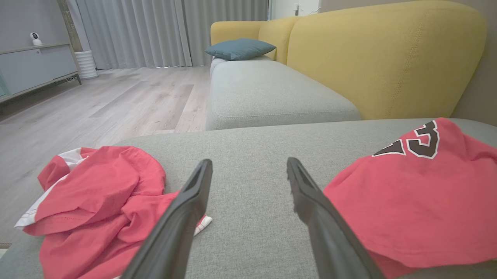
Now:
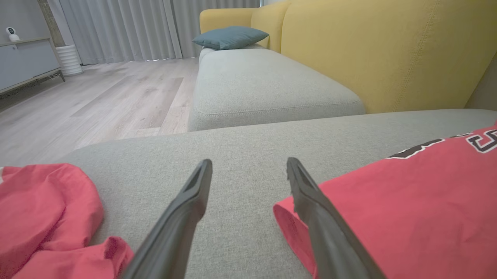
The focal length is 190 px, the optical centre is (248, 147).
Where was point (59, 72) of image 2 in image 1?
[76, 75]
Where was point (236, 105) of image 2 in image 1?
[250, 110]
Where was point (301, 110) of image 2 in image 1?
[305, 116]
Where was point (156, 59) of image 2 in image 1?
[167, 66]
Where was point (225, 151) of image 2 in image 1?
[246, 143]
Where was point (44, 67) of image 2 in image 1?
[63, 70]
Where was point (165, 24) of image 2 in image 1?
[177, 33]
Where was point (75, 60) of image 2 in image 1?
[91, 65]
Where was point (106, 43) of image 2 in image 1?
[120, 50]
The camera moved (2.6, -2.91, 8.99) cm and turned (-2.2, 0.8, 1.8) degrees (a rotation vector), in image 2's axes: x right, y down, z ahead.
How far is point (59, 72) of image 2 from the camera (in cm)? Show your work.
In image 1: (76, 75)
Lens distortion: too large to triangulate
Depth ≈ 217.1 cm
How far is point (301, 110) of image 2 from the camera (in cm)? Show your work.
In image 1: (305, 116)
Lens distortion: small
Corrected for the turn = (305, 116) rotated by (2.2, -0.8, -1.8) degrees = (301, 107)
Parallax in y = 107 − 110 = -3 px, too small to triangulate
Depth ≈ 55.3 cm
